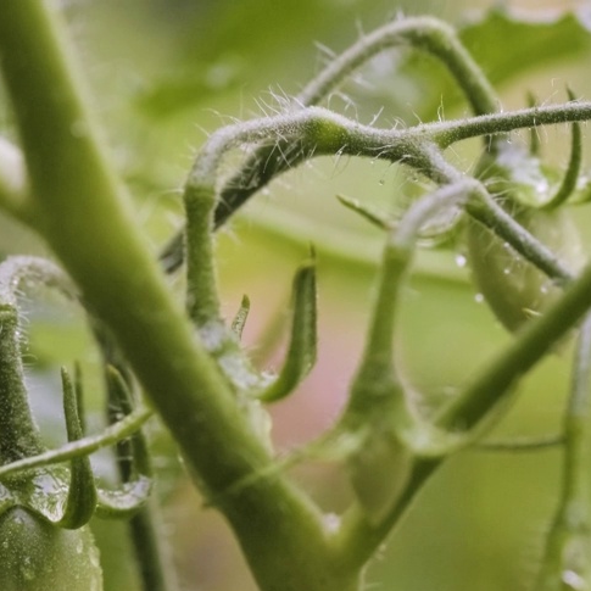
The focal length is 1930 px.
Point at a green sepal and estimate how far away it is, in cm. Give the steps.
Position in the image: (79, 464)
Edges: (70, 371), (81, 527)
Size in pixels = √((81 − 70)² + (527 − 371)²) = 156 px
Real size ≈ 1.5 cm
Depth = focal length × real size / size in pixels = 1930 × 1.5 / 156 = 18.6 cm
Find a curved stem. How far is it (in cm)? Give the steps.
Position in the image: (336, 76)
Edges: (159, 256), (455, 34)
Size in pixels = √((455 − 159)² + (256 − 34)²) = 370 px
Real size ≈ 3.8 cm
Depth = focal length × real size / size in pixels = 1930 × 3.8 / 370 = 19.8 cm
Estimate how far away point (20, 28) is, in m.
0.174
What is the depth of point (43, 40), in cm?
17.6
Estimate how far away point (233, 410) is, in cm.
18.2
